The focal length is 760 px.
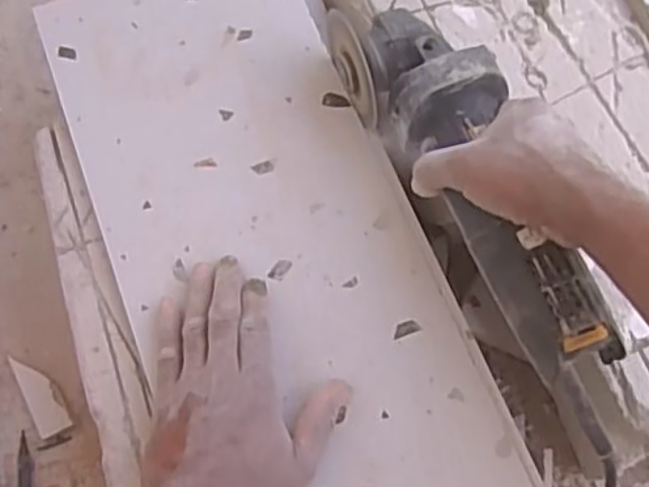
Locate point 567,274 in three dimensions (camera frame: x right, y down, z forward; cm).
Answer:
(14.2, 1.8, 45.6)

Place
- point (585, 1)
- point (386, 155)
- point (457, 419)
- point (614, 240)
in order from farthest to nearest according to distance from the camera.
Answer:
point (585, 1), point (386, 155), point (457, 419), point (614, 240)

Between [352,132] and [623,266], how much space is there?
0.215m

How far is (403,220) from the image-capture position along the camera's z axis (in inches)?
20.56

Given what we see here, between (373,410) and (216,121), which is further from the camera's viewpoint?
(216,121)

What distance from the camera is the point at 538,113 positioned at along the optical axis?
46.7cm

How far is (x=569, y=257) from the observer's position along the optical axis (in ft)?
1.504

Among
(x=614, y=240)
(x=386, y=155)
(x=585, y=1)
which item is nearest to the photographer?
(x=614, y=240)

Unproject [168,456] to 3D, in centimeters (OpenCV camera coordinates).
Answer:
(-8.9, 12.1, 43.0)

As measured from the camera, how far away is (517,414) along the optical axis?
586 millimetres

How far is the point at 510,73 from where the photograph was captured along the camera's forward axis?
0.582m

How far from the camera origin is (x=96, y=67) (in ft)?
1.810

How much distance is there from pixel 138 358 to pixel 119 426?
44 millimetres

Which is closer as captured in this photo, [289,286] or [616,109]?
[289,286]

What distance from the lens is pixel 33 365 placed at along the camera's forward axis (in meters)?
0.576

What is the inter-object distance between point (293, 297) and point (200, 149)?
12.7cm

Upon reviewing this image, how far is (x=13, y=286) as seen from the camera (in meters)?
0.600

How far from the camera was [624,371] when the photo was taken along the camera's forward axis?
0.507 metres

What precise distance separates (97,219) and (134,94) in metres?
0.097

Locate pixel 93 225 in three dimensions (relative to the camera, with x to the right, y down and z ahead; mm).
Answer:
(-160, -12, 522)

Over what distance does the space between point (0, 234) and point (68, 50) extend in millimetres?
167

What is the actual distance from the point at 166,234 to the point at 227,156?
7.1 centimetres

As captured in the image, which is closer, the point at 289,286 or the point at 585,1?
the point at 289,286
